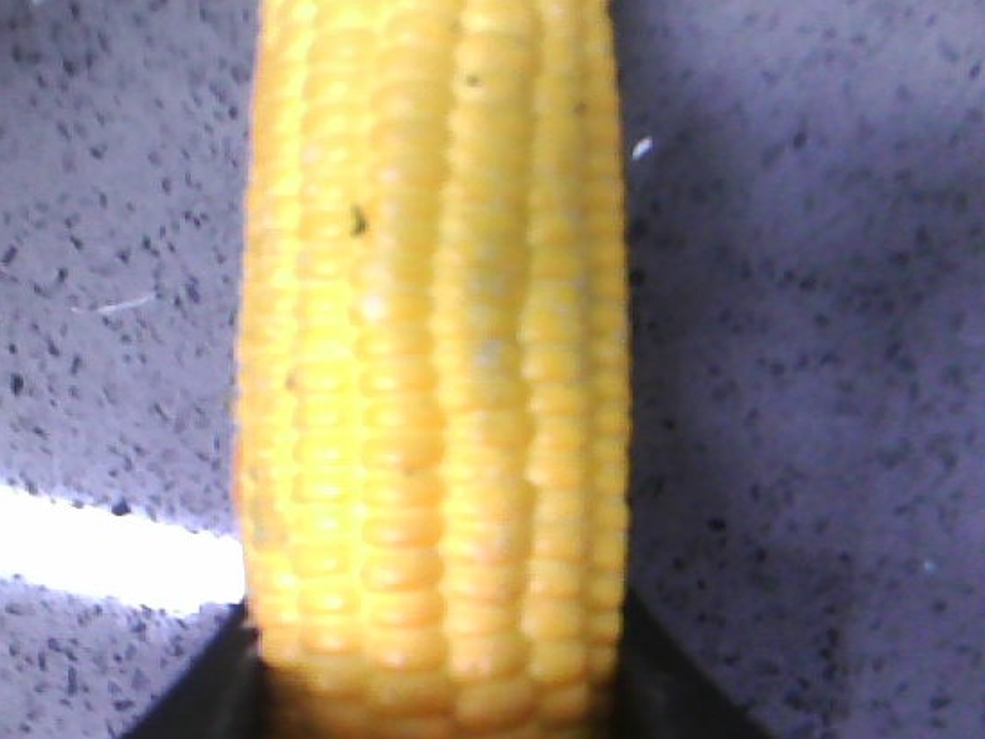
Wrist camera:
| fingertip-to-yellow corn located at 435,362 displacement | 0cm to the right, then 5cm up, then 2cm back |
